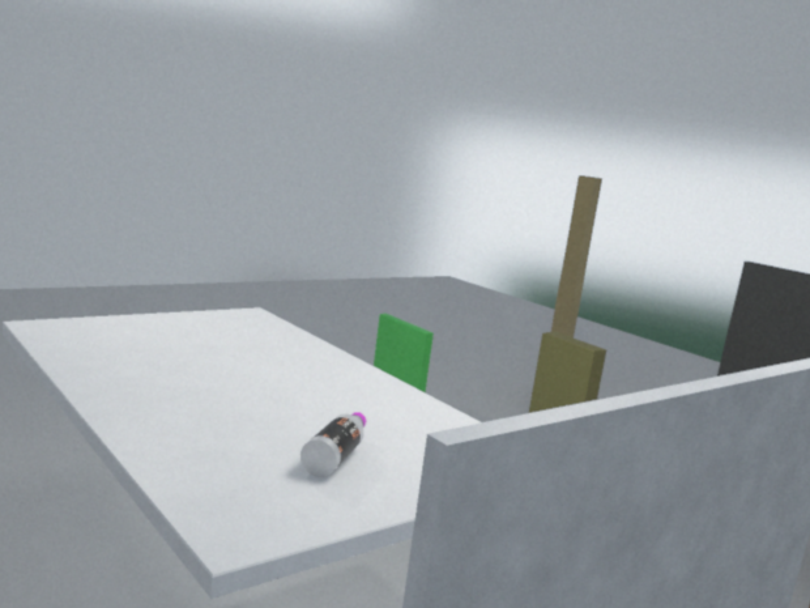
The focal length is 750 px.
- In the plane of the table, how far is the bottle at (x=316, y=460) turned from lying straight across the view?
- 74 deg
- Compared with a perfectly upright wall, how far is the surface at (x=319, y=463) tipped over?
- 0 deg
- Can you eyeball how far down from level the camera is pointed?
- 12 deg
